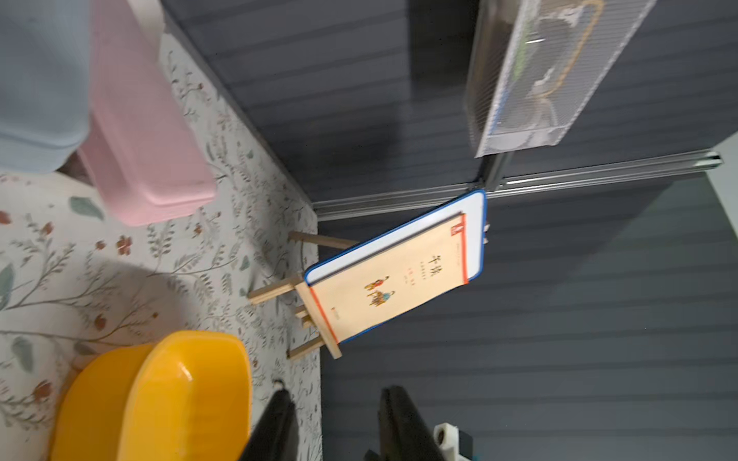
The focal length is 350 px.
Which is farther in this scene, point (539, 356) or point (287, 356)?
point (539, 356)

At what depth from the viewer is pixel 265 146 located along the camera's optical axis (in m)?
0.606

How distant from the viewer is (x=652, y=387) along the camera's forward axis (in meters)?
0.760

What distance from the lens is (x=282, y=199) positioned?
0.658m

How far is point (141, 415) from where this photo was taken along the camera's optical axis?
274 mm

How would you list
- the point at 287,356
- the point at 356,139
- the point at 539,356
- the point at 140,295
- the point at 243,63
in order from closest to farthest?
the point at 140,295, the point at 243,63, the point at 287,356, the point at 356,139, the point at 539,356

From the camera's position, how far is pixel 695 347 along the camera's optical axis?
76.9 centimetres

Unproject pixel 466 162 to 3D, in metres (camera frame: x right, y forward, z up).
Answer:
(0.214, 0.793, 0.144)

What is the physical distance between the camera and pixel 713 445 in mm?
726

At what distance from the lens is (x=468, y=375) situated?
0.807 m

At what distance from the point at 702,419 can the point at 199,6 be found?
1.066 metres

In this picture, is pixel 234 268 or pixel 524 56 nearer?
pixel 524 56

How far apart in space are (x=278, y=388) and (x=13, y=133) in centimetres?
51.8

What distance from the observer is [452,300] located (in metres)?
0.853

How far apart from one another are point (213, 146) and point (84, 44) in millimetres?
279

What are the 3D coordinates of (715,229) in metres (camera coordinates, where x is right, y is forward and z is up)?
(0.736, 0.824, 0.007)

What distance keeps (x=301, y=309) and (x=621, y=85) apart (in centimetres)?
61.1

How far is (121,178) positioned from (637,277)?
96.3cm

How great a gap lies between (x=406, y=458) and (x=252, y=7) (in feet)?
1.497

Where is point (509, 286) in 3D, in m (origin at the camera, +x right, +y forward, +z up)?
(0.318, 0.845, -0.117)

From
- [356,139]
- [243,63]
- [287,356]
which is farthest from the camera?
[356,139]

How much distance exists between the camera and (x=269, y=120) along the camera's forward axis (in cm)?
58.8

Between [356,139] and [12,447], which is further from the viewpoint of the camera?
[356,139]
